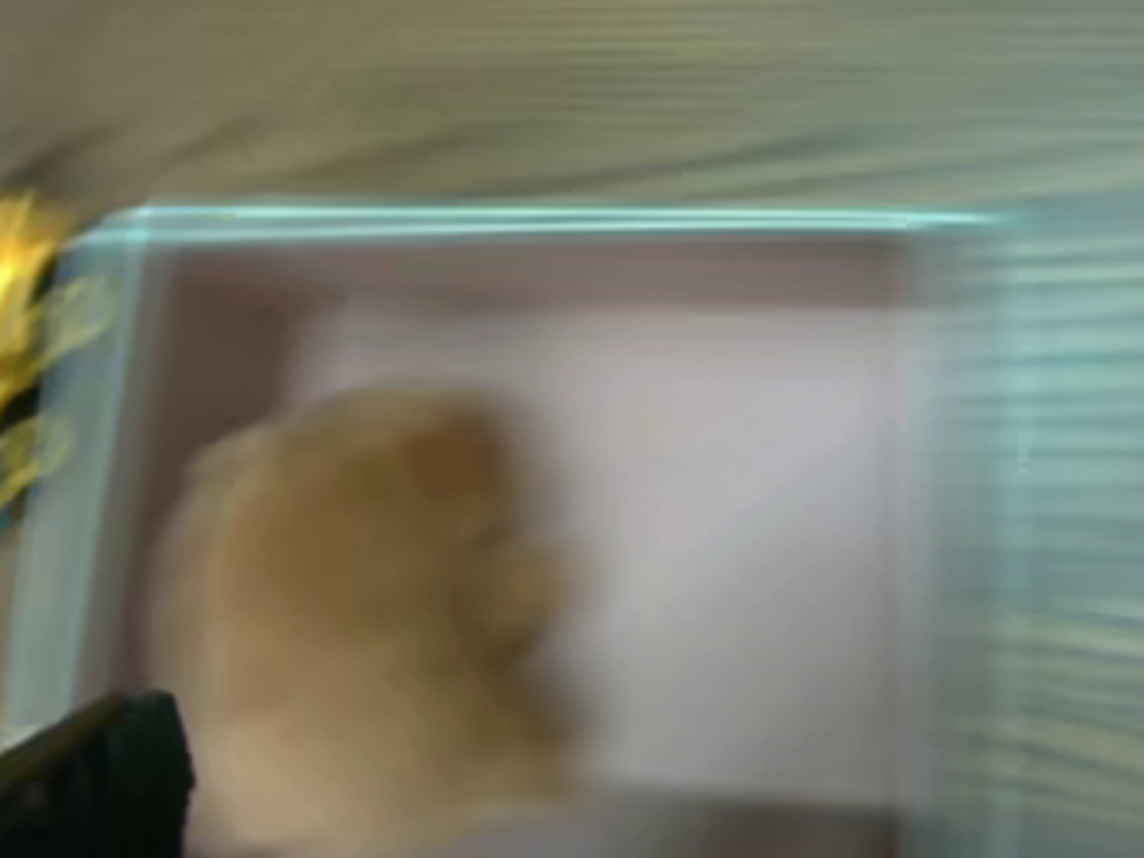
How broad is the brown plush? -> 10.1 cm
